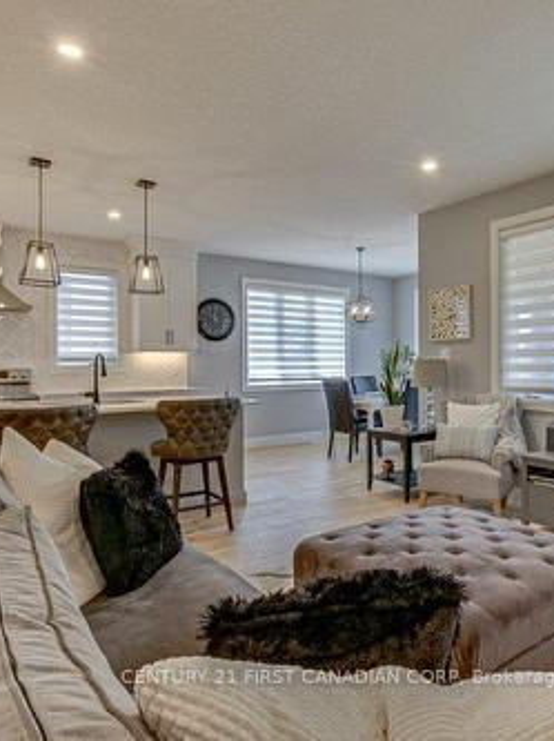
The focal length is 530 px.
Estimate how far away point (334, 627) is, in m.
0.778
